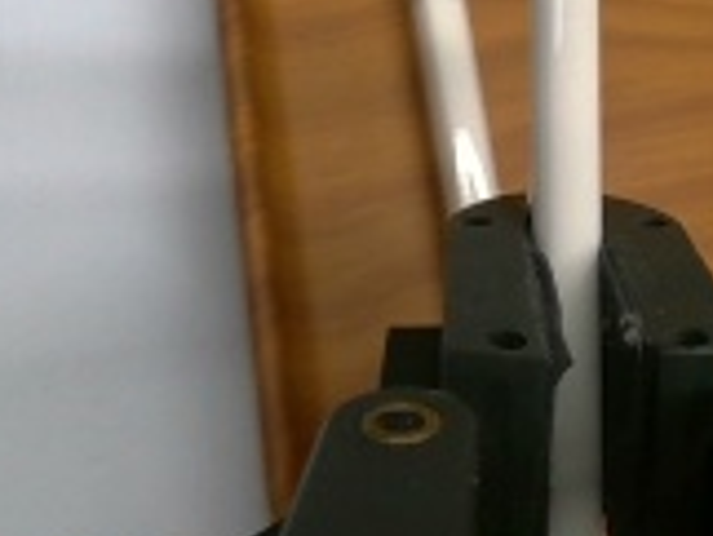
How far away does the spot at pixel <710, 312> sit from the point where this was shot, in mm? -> 81 millimetres
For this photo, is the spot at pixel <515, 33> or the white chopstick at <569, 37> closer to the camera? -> the white chopstick at <569, 37>
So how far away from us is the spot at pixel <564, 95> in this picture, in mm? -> 95 millimetres
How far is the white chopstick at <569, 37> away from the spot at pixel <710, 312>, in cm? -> 3 centimetres
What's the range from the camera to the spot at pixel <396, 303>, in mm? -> 125 millimetres
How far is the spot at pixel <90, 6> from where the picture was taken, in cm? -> 13 centimetres
